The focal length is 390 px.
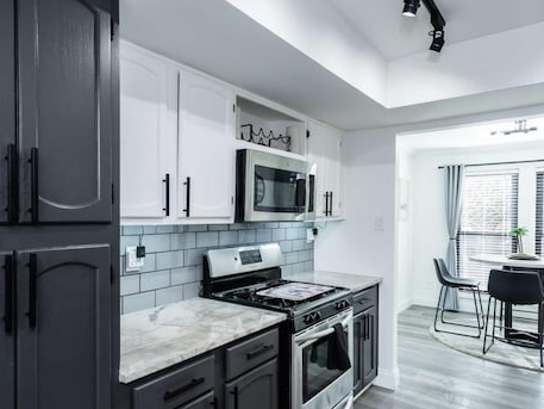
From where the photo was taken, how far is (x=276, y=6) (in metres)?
1.68

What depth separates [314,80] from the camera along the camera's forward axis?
7.36 ft

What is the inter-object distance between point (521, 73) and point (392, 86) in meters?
0.75

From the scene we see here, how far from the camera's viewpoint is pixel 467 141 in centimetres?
518

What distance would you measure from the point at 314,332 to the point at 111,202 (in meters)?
1.43

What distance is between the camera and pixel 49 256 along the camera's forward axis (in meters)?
1.10

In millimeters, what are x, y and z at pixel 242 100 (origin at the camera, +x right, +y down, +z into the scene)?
(-199, -676, 2574)

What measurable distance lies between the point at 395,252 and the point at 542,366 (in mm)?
1919

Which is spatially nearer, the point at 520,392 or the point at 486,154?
the point at 520,392

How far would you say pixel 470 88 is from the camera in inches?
99.0

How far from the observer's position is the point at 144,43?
173cm

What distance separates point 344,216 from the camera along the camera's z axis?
357 cm

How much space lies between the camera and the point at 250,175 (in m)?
2.28

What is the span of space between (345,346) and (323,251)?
1.20m

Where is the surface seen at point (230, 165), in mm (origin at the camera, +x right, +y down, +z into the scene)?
(-242, -224, 2240)

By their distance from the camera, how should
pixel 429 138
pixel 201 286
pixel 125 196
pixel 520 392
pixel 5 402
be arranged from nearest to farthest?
pixel 5 402 < pixel 125 196 < pixel 201 286 < pixel 520 392 < pixel 429 138

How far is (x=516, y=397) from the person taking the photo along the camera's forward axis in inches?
126

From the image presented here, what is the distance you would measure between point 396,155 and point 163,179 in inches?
88.3

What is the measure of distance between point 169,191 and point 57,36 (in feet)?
2.84

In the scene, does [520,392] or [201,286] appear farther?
[520,392]

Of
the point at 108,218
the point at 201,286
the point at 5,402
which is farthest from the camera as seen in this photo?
the point at 201,286

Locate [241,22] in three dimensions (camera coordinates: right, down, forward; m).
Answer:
(-0.12, -0.72, 1.56)

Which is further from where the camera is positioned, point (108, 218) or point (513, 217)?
point (513, 217)
